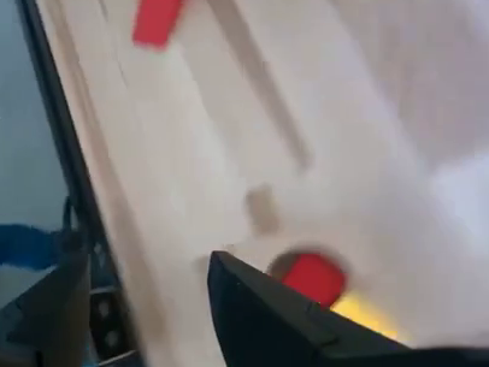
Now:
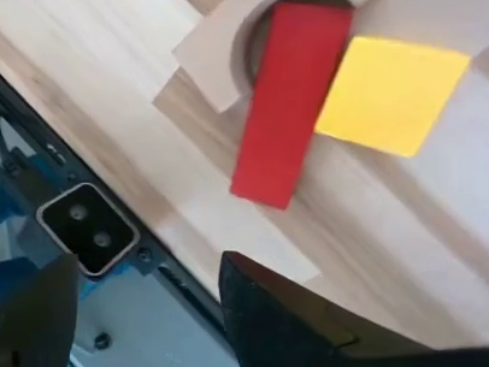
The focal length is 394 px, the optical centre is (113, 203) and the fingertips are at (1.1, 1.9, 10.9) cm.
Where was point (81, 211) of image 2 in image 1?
[105, 308]
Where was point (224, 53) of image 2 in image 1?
[267, 261]
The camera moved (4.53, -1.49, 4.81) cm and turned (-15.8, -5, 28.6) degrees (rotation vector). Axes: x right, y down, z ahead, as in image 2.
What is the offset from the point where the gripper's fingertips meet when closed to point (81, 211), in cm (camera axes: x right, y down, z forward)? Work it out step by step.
Match in image 1: (105, 308)
Lens distortion: small
Corrected for the turn = (105, 308) rotated by (15.8, 5, -28.6) degrees = (162, 184)
Shift in x = 162 − 81 = 81 px
Pixels from centre = 162 − 113 = 49 px
Depth = (focal length × move right − pixels from centre × move ahead) ÷ shift = (394 × 4.53 − 49 × 4.81) ÷ 81 = (1784.82 − 235.69) ÷ 81 = 1549.13 ÷ 81 = 19.1 cm
Right of the camera = (x − centre x) × depth ÷ focal length = (81 − 113) × 19.1 ÷ 394 = -1.6 cm
Down from the camera = (y − centre y) × depth ÷ focal length = (211 − 203) × 19.1 ÷ 394 = 0.4 cm
From the fingertips = (right, down, depth) − fingertips = (-1.6, 0.4, 19.1) − (1.1, 1.9, 10.9) = (-2.7, -1.5, 8.2) cm
Would the fingertips close on that exact spot? no
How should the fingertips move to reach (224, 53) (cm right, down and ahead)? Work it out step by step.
Match in image 1: (267, 261)
Lens distortion: small
Corrected for the turn = (267, 261) rotated by (15.8, 5, -28.6) degrees = (293, 61)
Shift in x = 293 − 224 = 69 px
Pixels from centre = 293 − 113 = 180 px
Depth = (focal length × move right − pixels from centre × move ahead) ÷ shift = (394 × 4.53 − 180 × 4.81) ÷ 69 = (1784.82 − 865.8) ÷ 69 = 919.02 ÷ 69 = 13.3 cm
Right of the camera = (x − centre x) × depth ÷ focal length = (224 − 113) × 13.3 ÷ 394 = 3.7 cm
Down from the camera = (y − centre y) × depth ÷ focal length = (53 − 203) × 13.3 ÷ 394 = -5.1 cm
From the fingertips = (right, down, depth) − fingertips = (3.7, -5.1, 13.3) − (1.1, 1.9, 10.9) = (2.6, -7.0, 2.4) cm
Would the fingertips close on that exact spot? no
